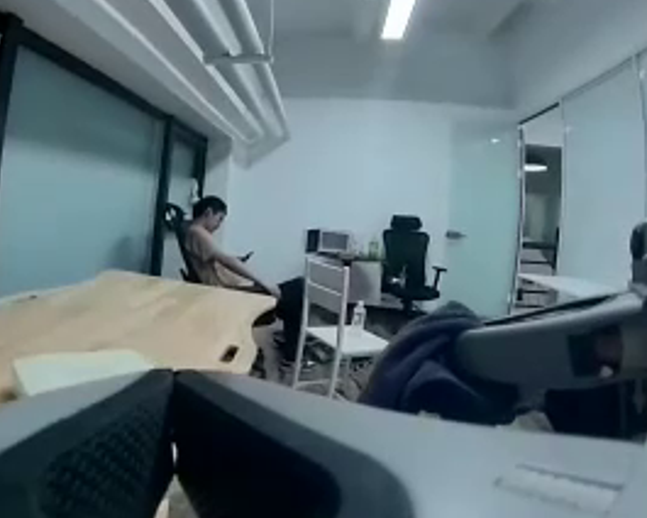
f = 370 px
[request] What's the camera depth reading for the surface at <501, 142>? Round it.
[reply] 4.6 metres.
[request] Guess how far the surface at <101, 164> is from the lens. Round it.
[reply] 1.8 metres.
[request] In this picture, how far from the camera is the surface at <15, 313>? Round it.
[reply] 0.8 metres.
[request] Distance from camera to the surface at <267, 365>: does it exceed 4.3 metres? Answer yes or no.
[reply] No.
